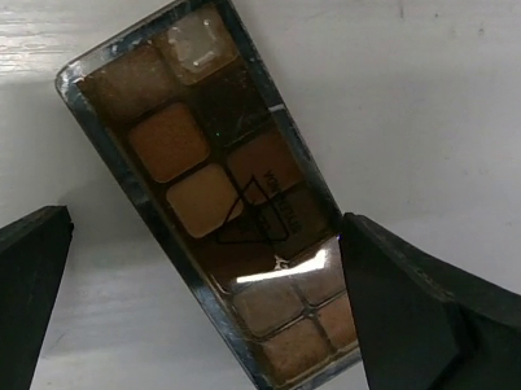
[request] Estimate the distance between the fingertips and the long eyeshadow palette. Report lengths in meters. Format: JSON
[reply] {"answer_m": 0.010}
